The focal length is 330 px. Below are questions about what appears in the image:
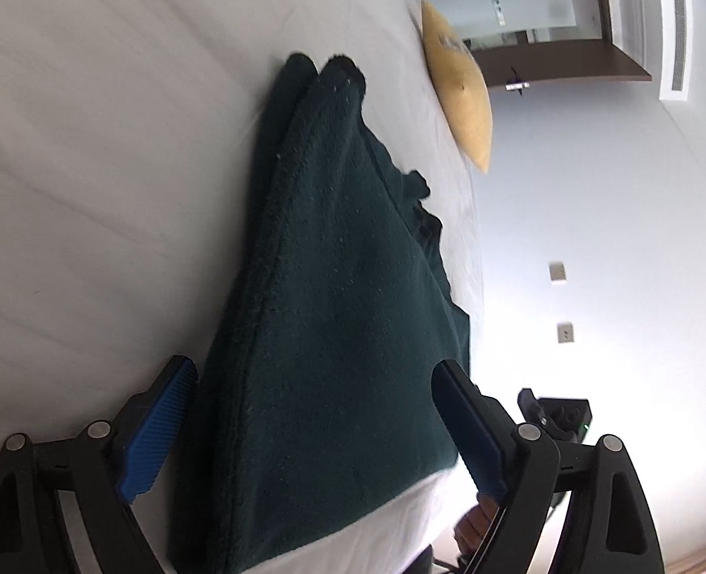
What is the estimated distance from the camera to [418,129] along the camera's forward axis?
47.4 cm

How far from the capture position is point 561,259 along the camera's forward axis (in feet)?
6.65

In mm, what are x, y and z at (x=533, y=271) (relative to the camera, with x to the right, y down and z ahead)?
(1272, -100, 2094)

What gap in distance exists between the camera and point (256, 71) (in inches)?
5.74

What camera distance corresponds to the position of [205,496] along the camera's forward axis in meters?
0.10

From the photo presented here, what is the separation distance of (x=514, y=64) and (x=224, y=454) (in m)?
3.51

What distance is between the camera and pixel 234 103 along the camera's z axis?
13.3 cm

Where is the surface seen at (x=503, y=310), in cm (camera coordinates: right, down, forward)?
(103.5, 16.8, 212.8)

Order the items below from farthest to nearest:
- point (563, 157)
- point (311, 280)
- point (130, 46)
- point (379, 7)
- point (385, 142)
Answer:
point (563, 157) → point (379, 7) → point (385, 142) → point (311, 280) → point (130, 46)

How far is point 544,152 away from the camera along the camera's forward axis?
223.3cm

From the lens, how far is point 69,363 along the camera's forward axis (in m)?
0.07

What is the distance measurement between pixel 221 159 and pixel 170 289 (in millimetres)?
61

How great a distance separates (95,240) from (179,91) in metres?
0.07

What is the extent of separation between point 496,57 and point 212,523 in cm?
364.5

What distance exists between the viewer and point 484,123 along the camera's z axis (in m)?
0.78

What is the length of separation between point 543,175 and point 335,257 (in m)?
2.67

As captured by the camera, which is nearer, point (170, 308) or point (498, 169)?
point (170, 308)

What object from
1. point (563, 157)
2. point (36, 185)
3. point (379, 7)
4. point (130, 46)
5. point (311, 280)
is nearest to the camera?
point (36, 185)

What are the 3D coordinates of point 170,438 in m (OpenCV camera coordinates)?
(-0.056, 0.048, 0.085)

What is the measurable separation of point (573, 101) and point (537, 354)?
225.3 centimetres

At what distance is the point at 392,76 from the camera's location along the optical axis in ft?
1.27

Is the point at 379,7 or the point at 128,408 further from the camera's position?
the point at 379,7

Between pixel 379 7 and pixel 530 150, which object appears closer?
pixel 379 7
